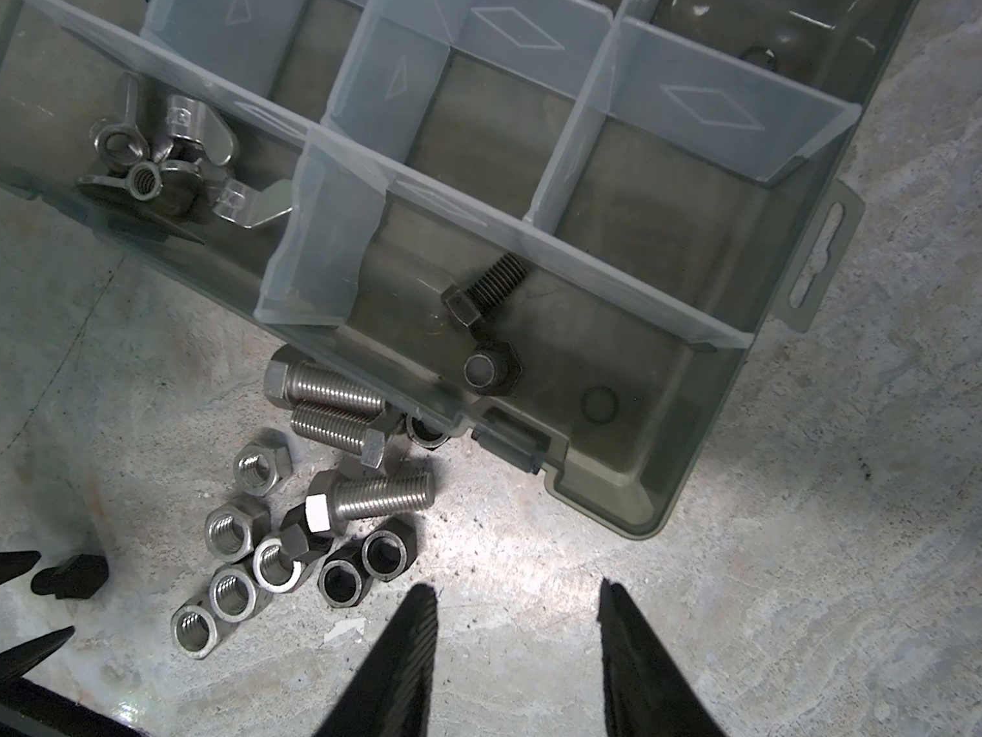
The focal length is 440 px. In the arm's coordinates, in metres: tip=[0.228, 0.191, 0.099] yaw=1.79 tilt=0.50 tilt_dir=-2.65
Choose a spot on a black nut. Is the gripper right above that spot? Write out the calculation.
Black nut: at (390, 546)
Where the gripper would land: (538, 486)
Error right in the image ≈ -0.065 m
Error up in the image ≈ -0.024 m
Image right, in the arm's axes = (cos(yaw), sin(yaw)) = (cos(1.79), sin(1.79)) = (-0.217, 0.976)
Image up, in the arm's axes = (-sin(yaw), cos(yaw)) = (-0.976, -0.217)
Move = error right × image right + error up × image up = -0.065 × (-0.217, 0.976) + (-0.024) × (-0.976, -0.217) = (0.038, -0.058) m
Goal = tip + move = (0.228, 0.191) + (0.038, -0.058) = (0.266, 0.133) m
Length of the move = √(0.038² + (-0.058)²) = 0.069 m
Lined up (within 0.02 m)? 0.069 ≥ 0.02, so no
